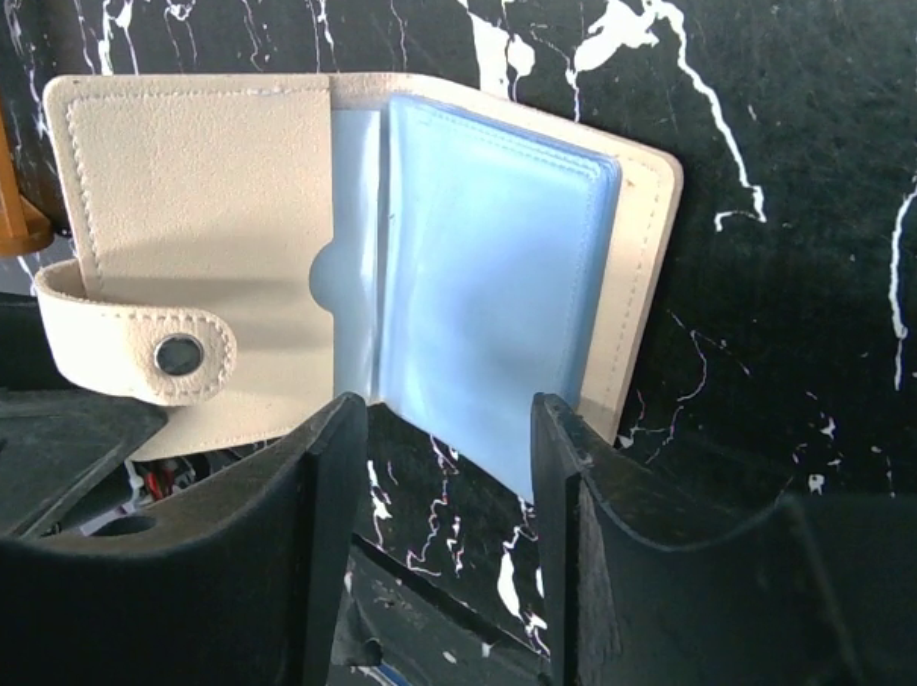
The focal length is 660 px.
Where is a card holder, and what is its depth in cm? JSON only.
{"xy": [408, 232], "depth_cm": 17.9}
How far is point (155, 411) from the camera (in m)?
0.17
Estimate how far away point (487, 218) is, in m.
0.16
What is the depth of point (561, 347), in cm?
15.7
